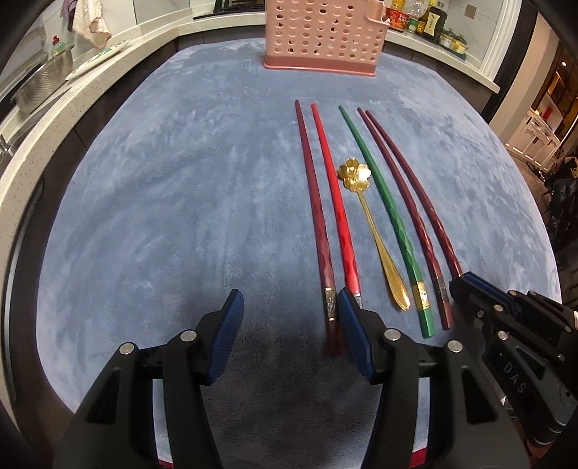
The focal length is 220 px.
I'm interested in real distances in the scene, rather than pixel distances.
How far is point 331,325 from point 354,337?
33 mm

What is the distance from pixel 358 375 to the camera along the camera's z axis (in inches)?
4.23

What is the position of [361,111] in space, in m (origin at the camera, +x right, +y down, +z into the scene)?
(0.083, -0.142, 0.218)

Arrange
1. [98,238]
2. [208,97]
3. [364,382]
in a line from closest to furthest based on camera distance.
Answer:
[364,382] < [98,238] < [208,97]

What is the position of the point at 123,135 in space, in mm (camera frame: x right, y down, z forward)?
(-202, -120, 193)

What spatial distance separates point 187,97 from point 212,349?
28.4 cm

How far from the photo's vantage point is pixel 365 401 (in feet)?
0.326

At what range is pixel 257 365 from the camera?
0.109 metres

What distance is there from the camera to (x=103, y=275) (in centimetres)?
12.3

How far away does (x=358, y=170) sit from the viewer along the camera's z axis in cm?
15.9

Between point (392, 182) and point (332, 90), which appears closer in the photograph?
point (392, 182)

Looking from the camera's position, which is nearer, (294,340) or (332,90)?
(294,340)

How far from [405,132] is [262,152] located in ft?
0.549

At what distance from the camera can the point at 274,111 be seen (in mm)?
208

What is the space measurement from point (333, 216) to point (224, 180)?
87 millimetres

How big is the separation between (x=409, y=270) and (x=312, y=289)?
0.069 meters

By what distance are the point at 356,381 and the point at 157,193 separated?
19.6 cm

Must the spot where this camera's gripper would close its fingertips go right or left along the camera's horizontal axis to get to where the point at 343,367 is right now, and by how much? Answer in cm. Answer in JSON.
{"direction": "right", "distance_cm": 3.1}

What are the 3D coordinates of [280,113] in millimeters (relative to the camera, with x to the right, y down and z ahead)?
(-10, -125, 207)

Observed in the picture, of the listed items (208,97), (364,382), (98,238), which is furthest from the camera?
(208,97)

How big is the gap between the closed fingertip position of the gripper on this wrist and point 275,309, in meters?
0.014

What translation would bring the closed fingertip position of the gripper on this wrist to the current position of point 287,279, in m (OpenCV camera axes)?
(-0.001, -0.008, 0.003)

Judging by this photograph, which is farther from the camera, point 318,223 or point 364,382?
point 318,223

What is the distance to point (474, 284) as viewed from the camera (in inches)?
4.20

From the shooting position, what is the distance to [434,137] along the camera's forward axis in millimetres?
215

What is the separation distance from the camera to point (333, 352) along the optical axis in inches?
4.46

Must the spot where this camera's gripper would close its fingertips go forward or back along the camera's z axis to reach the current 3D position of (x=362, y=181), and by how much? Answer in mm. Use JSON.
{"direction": "forward", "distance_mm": 28}
